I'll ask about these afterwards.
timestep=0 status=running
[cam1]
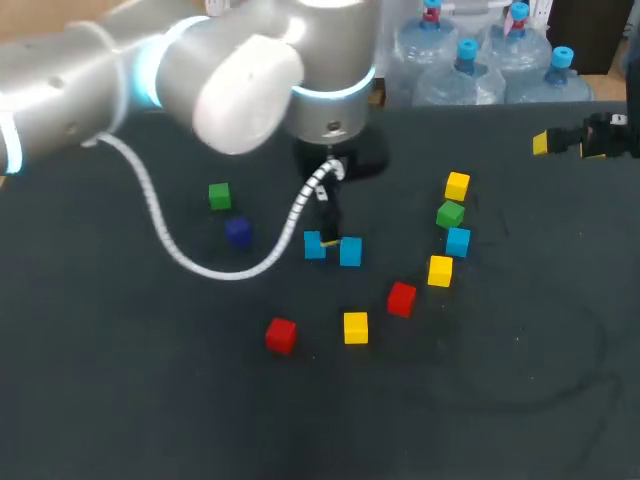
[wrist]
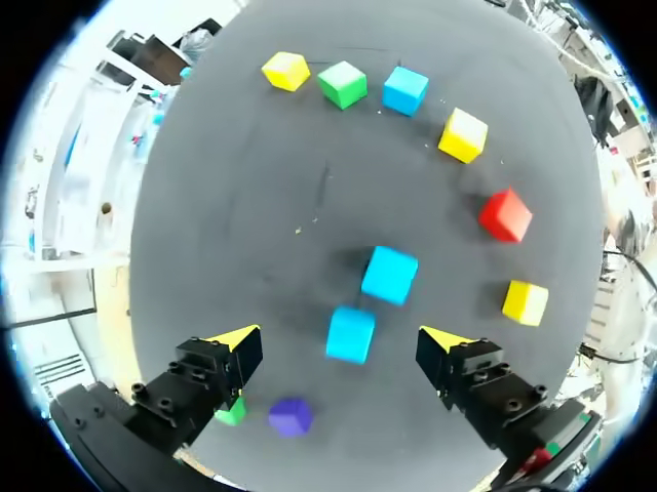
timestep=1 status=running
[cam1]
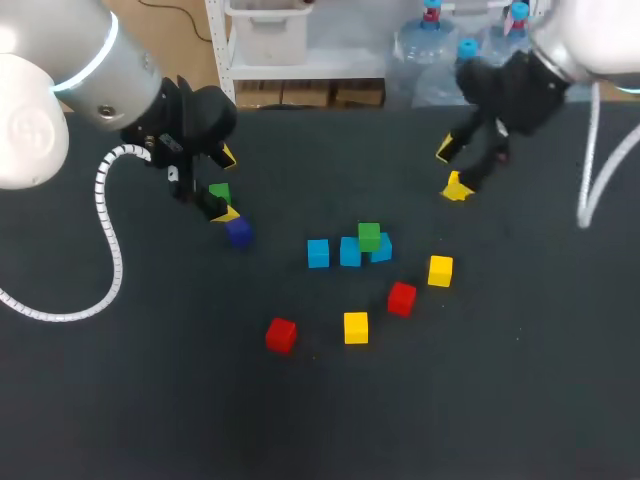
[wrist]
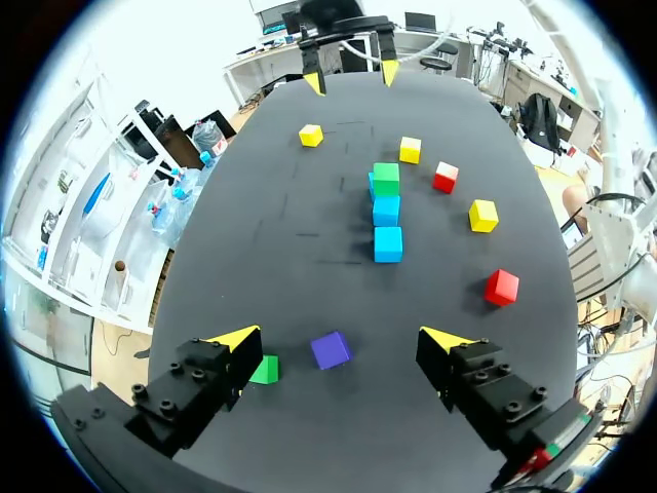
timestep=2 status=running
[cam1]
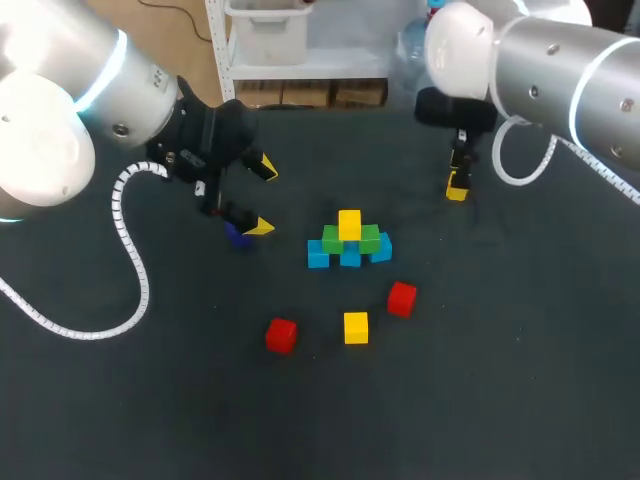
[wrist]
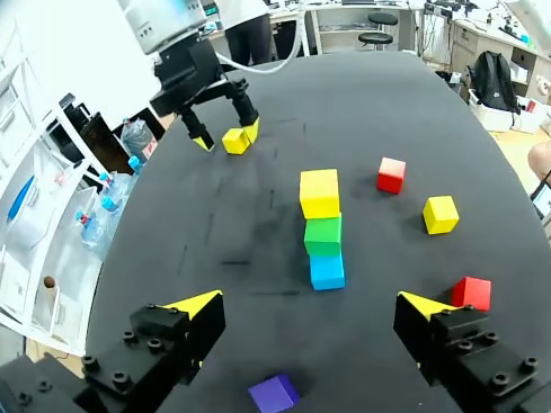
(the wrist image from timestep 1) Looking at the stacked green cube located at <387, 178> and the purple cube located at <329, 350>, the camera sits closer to the purple cube.
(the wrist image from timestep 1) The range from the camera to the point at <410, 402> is 6.9 in.
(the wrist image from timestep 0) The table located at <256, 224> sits 7.1 in from the camera.
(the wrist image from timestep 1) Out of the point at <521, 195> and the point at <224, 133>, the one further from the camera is the point at <224, 133>.
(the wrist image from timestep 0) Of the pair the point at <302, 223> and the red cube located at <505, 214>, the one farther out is the point at <302, 223>.
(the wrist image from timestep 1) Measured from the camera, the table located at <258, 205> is 12.8 in away.
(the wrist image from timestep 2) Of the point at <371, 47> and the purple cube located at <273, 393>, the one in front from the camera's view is the purple cube located at <273, 393>.
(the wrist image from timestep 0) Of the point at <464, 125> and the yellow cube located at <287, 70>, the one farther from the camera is the yellow cube located at <287, 70>.
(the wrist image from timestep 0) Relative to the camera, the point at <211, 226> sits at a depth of 7.5 in.
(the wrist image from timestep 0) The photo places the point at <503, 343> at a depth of 5.8 in.
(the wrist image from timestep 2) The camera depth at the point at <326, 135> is 14.1 in.
